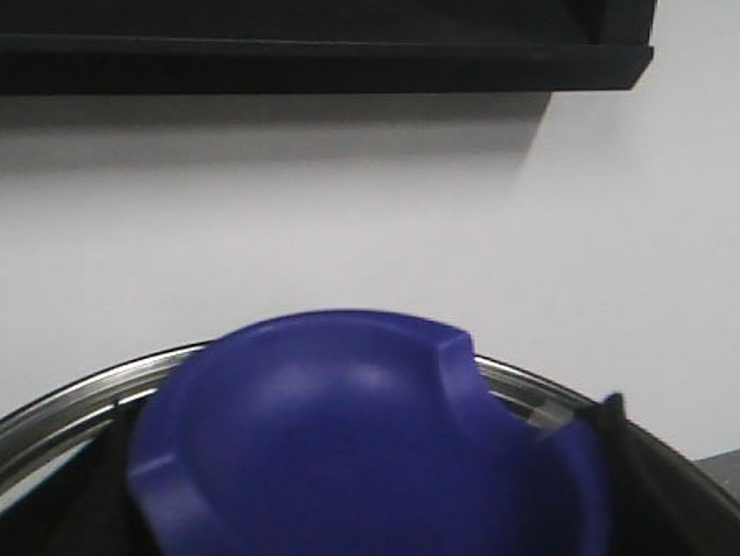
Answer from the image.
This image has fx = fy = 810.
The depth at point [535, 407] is 20.4 cm.
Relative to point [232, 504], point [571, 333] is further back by 45.0 cm.
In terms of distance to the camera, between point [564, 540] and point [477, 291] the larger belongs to point [477, 291].
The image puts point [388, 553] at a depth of 10.3 cm.
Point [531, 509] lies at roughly 10.4 cm from the camera.
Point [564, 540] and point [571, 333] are 47.1 cm apart.
